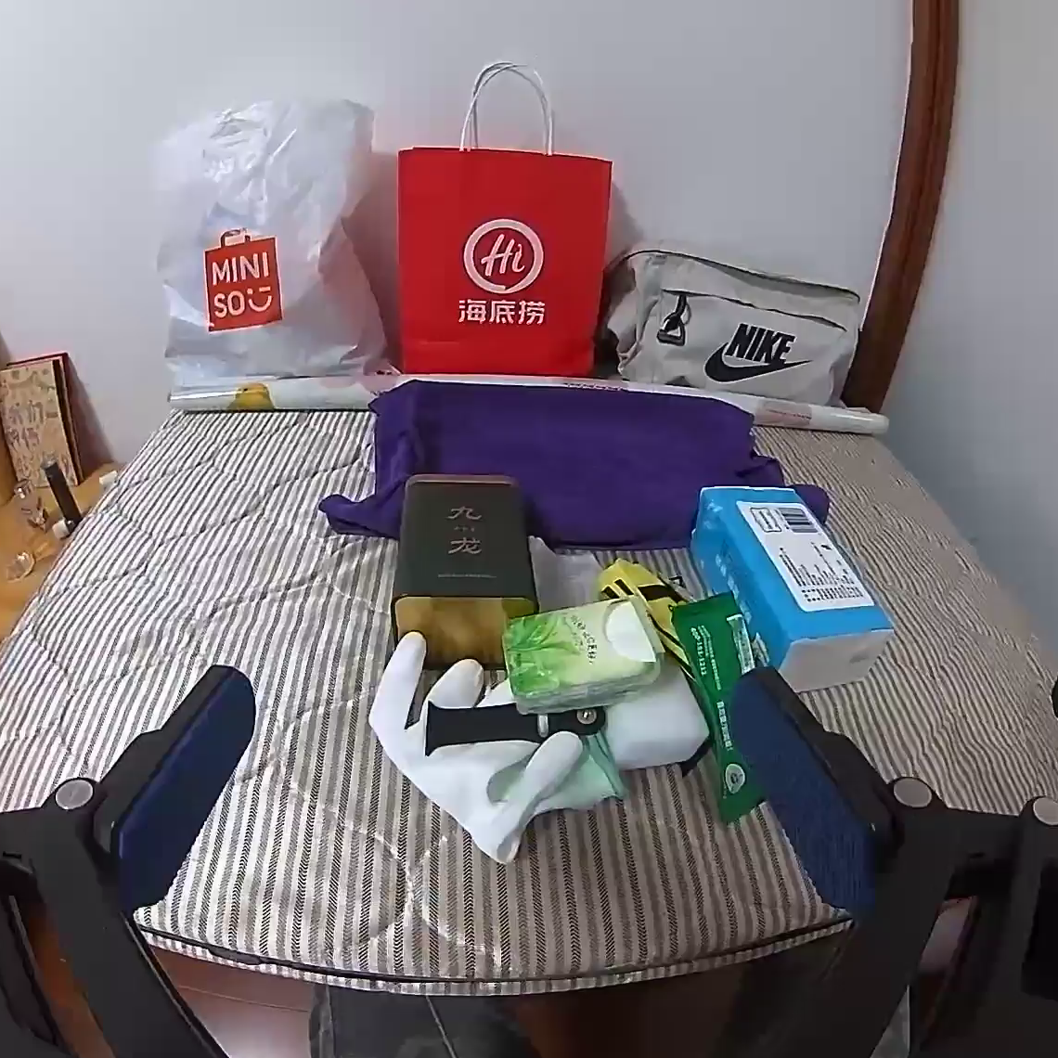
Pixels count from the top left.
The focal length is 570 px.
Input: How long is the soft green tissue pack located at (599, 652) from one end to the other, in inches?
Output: 3.0 inches
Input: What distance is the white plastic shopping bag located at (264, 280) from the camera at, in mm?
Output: 508 millimeters
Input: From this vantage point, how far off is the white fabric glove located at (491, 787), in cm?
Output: 24.4 centimeters
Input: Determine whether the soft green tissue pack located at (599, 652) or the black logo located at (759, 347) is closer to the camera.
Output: the soft green tissue pack
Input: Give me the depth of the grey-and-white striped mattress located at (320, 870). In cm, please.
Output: 22.6 centimeters
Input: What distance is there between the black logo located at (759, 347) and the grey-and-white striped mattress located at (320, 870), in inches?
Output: 25.9 inches
